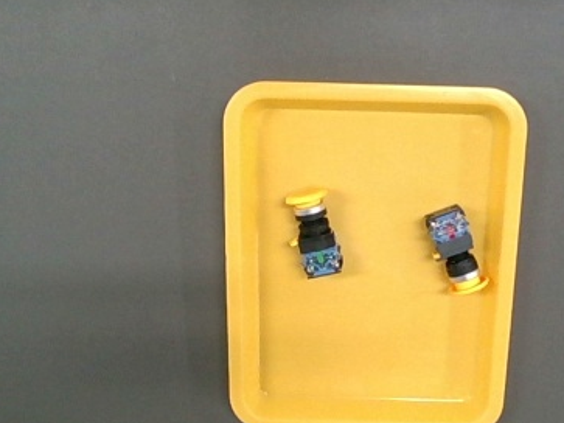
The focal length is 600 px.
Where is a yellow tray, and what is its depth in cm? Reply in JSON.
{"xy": [369, 350], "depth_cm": 59.7}
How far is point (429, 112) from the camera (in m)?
0.546
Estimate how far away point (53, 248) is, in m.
0.583
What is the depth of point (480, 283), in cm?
55.0
